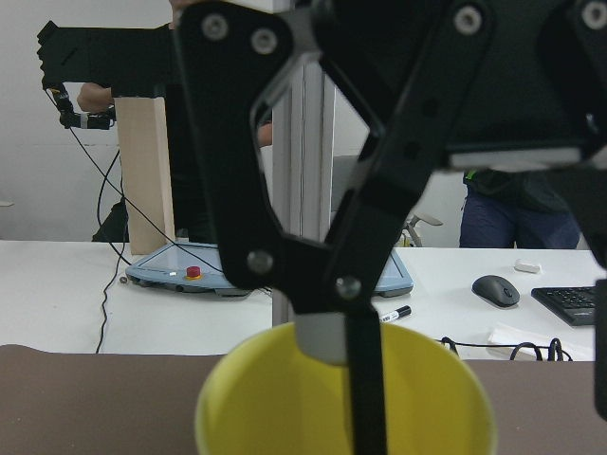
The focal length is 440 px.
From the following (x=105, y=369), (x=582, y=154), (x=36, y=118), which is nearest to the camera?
(x=582, y=154)

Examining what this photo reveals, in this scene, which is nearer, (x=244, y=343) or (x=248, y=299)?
(x=244, y=343)

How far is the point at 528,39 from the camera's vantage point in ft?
0.361

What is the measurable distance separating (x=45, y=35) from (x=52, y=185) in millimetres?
1601

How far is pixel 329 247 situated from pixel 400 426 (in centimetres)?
7.8

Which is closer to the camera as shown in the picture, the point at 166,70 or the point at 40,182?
the point at 166,70

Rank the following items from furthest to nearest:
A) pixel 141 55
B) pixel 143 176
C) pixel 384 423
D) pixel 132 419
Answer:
pixel 143 176 → pixel 141 55 → pixel 132 419 → pixel 384 423

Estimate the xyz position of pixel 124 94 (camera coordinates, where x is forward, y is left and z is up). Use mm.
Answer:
(1046, 425, 322)

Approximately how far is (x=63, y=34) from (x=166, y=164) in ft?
1.201

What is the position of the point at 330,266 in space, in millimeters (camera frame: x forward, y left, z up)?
(119, -7, -10)

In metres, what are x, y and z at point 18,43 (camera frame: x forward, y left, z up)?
(2.177, 1.418, 0.930)

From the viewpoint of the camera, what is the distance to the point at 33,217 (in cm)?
243.8

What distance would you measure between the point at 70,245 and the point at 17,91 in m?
1.517

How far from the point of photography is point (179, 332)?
808 mm

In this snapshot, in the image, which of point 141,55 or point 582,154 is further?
point 141,55

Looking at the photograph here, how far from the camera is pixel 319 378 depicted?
0.510ft

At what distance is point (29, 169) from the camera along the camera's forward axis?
235.8 cm

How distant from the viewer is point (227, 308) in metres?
0.892

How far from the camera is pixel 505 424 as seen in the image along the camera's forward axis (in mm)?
447

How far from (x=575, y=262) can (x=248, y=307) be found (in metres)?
0.877

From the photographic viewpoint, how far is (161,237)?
1.151m

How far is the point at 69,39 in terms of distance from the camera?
100.0cm
